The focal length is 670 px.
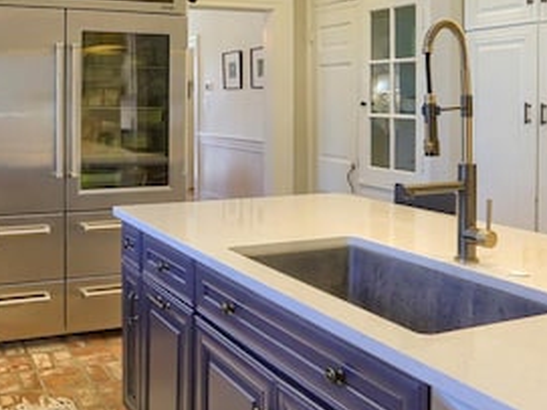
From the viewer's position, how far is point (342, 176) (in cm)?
456

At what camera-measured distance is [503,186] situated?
147 inches

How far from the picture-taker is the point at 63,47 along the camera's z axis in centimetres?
335

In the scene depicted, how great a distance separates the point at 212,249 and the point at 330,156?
9.47 ft

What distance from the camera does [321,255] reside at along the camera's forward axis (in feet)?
6.83

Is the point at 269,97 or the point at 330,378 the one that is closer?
the point at 330,378

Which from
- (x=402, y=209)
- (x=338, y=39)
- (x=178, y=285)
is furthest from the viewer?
(x=338, y=39)

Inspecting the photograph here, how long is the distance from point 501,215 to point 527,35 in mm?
921

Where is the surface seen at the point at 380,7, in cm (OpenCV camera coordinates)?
(62, -119, 412)

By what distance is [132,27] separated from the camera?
3544mm

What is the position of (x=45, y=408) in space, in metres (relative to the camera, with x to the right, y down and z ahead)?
(-0.96, 0.85, 2.78)

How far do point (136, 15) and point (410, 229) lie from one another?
6.76ft

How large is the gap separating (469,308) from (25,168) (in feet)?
7.80

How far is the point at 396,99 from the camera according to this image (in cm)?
414

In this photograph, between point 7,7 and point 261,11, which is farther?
point 261,11

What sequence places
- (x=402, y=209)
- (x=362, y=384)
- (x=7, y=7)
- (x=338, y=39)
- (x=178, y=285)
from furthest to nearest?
(x=338, y=39), (x=7, y=7), (x=402, y=209), (x=178, y=285), (x=362, y=384)

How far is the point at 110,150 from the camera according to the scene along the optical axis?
365 cm

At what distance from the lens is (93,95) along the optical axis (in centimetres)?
354

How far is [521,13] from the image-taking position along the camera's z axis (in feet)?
11.5

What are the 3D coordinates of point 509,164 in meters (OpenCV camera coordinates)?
(1.15, -0.22, 3.68)

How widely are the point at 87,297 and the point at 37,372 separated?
54cm

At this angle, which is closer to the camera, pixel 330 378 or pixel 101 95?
pixel 330 378

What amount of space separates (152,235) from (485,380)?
131 centimetres
